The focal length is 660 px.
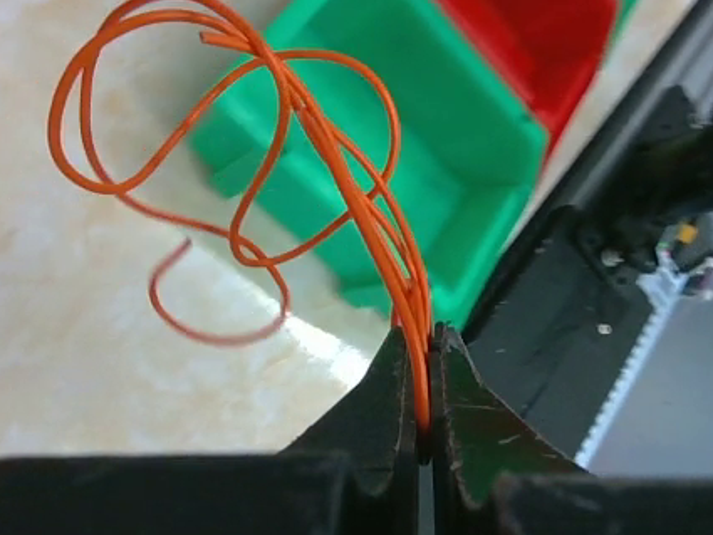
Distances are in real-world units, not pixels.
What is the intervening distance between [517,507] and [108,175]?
31.1cm

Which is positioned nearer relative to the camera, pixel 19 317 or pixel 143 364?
pixel 19 317

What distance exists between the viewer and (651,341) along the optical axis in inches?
18.96

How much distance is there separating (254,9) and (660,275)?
357mm

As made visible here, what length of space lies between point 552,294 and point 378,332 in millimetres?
139

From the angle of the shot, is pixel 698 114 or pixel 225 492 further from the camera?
pixel 698 114

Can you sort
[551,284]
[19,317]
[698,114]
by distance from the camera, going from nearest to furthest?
[19,317]
[551,284]
[698,114]

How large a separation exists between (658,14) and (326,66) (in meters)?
0.34

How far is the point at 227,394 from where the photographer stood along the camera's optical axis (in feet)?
1.08

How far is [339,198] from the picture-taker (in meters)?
0.28

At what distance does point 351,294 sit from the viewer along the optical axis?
0.35 metres

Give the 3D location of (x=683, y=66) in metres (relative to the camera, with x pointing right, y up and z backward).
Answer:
(0.289, 0.178, -0.549)

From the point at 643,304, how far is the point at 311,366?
0.28 m

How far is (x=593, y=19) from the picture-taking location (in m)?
0.40

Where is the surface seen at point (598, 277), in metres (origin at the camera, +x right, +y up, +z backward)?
(0.175, -0.007, -0.460)

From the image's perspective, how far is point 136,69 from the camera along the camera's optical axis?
32.5 cm

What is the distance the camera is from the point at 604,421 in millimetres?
447

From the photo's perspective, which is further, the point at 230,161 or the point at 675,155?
the point at 675,155

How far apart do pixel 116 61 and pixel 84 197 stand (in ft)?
0.22

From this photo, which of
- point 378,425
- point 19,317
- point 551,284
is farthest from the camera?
point 551,284

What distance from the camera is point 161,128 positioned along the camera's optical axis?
0.33 meters

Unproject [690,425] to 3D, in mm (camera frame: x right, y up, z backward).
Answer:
(264, -125, -494)

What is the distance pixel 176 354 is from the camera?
12.59 inches
